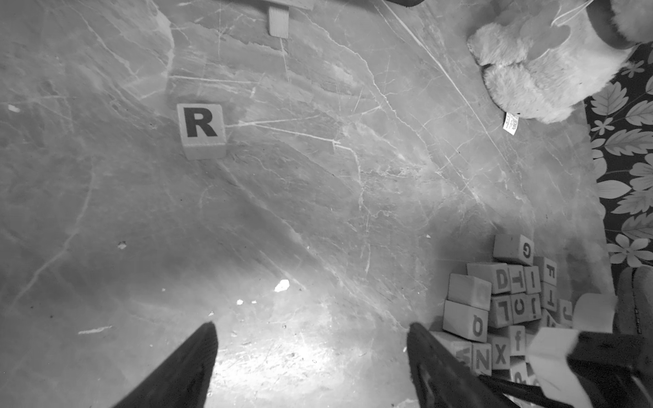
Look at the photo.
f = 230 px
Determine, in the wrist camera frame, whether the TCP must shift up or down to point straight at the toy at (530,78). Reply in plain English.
Aiming the end effector at the toy at (530,78) requires, in the camera image, a move up.
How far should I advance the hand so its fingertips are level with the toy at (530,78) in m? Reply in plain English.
Moving straight along its axis, the tool tip reaches the level of the toy at (530,78) after 0.278 metres.
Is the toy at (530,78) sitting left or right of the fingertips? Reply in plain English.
In the photo, the toy at (530,78) is found to the right of the gripper.
